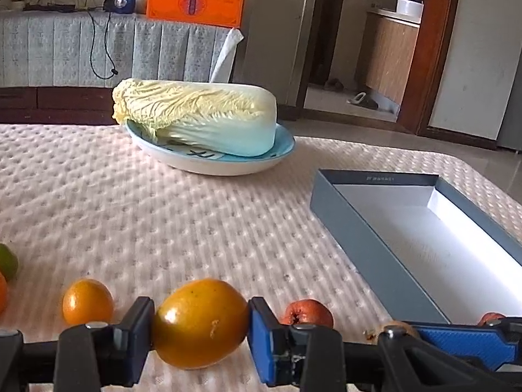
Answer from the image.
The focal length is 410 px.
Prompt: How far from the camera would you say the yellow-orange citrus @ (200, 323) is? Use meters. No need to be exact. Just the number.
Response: 0.14

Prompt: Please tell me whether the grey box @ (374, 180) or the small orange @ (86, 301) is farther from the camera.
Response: grey box

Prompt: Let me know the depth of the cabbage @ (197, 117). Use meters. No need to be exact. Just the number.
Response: 0.46

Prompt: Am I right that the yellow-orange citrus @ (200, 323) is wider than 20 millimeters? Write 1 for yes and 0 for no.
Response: 1

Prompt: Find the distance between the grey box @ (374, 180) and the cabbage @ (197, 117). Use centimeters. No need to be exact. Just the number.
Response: 21

